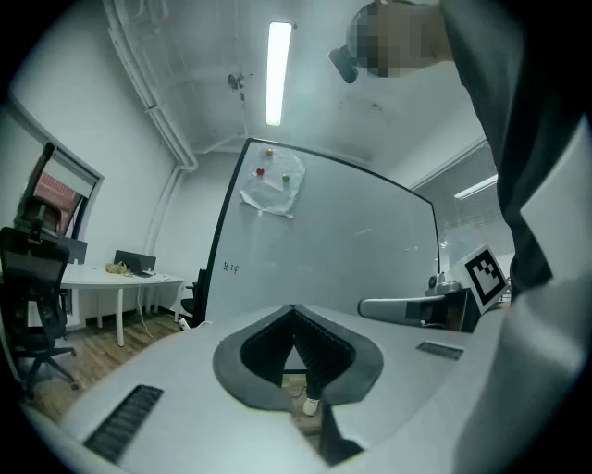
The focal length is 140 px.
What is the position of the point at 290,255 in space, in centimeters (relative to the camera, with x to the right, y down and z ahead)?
(-1.3, 6.4, 46.4)

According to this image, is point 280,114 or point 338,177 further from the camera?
point 280,114

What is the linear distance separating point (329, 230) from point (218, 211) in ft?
7.548

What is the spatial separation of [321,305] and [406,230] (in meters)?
0.576

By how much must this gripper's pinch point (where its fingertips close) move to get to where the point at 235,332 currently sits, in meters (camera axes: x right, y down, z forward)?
(-0.038, -0.004, -0.050)

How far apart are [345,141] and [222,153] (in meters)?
2.474

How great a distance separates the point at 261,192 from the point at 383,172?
2.780 m

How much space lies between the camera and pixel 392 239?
57.4 cm

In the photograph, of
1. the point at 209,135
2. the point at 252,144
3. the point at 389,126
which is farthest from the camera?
the point at 209,135

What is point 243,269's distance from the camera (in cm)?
42.6

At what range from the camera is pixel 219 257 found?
16.44 inches

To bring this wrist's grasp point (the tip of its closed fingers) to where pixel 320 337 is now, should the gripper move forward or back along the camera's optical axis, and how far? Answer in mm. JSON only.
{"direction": "back", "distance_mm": 39}

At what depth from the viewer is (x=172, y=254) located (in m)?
1.940

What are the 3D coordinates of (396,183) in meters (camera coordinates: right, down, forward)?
(0.582, -0.305, 0.669)

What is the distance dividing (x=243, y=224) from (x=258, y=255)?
0.115m

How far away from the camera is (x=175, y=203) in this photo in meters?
2.103

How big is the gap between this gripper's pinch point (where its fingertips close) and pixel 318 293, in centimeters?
38.4

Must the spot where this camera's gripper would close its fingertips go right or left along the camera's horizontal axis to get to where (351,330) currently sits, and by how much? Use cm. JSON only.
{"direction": "right", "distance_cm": 2.2}

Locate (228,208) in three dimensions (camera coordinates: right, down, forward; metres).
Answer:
(-0.229, -0.098, 0.455)

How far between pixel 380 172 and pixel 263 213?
9.401 feet

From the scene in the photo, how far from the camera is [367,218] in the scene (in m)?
0.562

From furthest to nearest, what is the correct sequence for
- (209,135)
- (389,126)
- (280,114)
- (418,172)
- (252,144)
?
(209,135) → (389,126) → (418,172) → (280,114) → (252,144)

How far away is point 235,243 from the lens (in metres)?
0.436

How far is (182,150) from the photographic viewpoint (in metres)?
1.816

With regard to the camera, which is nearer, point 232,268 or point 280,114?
point 232,268

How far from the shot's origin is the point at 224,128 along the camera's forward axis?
6.577 ft

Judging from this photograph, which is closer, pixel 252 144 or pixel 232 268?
pixel 232 268
